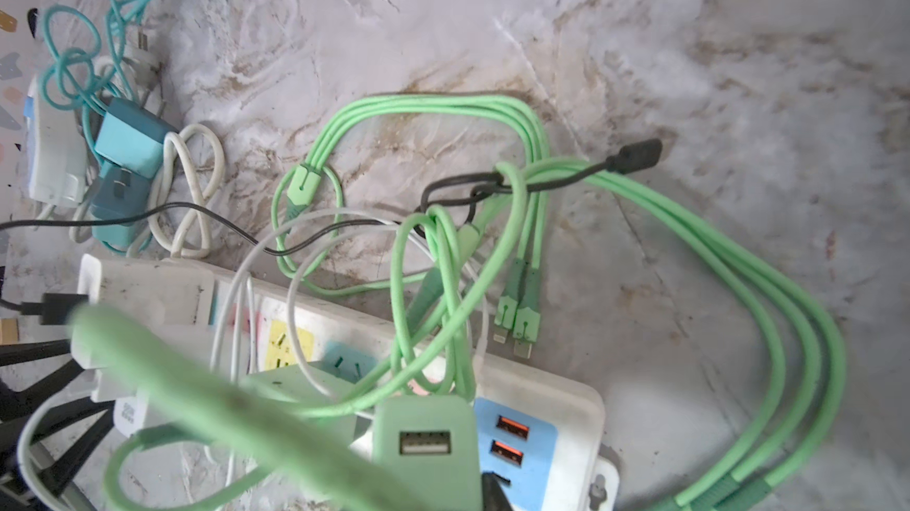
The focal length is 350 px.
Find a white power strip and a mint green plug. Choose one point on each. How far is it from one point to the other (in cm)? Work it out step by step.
White power strip: at (540, 402), depth: about 13.5 cm
Mint green plug: at (306, 178), depth: about 21.8 cm
Offset across the image: about 15.8 cm
Depth offset = 21.8 - 13.5 = 8.3 cm
Distance = sqrt(offset across the image^2 + depth offset^2) = sqrt(15.8^2 + 8.3^2) = 17.8 cm
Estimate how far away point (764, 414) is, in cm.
12.6
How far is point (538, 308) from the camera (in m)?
0.16
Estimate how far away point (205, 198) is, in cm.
27.4
